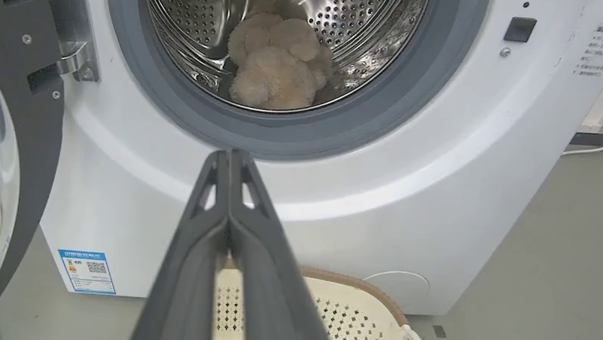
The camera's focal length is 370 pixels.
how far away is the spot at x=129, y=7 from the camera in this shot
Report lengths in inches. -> That's 11.7 inches.
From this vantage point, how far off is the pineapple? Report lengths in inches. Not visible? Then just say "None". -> None
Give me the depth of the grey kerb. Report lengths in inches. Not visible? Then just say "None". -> None
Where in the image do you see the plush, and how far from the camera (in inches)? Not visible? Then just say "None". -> x=278, y=64, 23.6 inches
